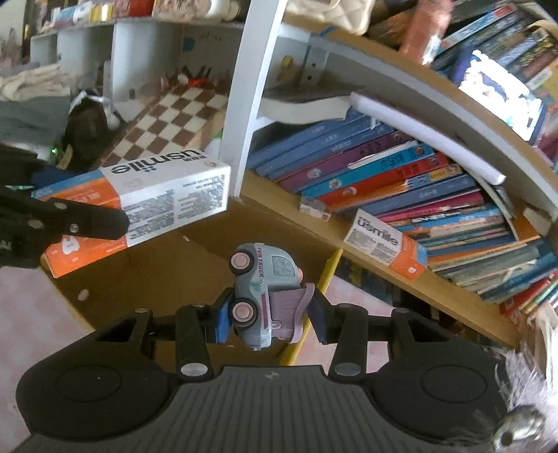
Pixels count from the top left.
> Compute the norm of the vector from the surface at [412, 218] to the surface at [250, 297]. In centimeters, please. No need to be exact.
About 37 centimeters
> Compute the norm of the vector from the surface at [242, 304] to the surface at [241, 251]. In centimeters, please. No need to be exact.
About 3 centimeters
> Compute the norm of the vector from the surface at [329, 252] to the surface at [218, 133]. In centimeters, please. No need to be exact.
About 30 centimeters
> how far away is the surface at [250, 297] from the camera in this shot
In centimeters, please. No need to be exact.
About 12 centimeters
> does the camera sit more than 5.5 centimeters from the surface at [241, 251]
Yep
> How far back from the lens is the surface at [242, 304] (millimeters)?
About 116 millimeters
